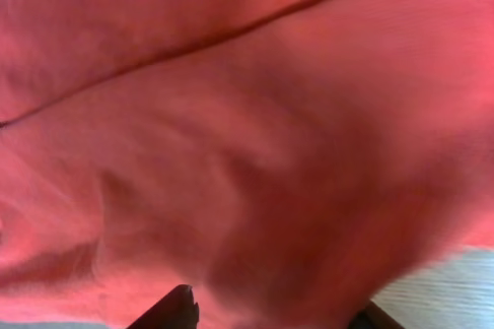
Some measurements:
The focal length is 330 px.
**What is the up/down distance the TCP must travel in the tool frame to align with the red fabric at (258, 150)?
[a] 1.3 inches down [b] 1.3 inches up**
[b]

**Sideways move to line up with the red fabric at (258, 150), please.**
0.1 inches to the left

**Is the gripper going to be short of the red fabric at (258, 150) even after moving 0.7 inches in the direction it points?
[a] No [b] Yes**
[b]

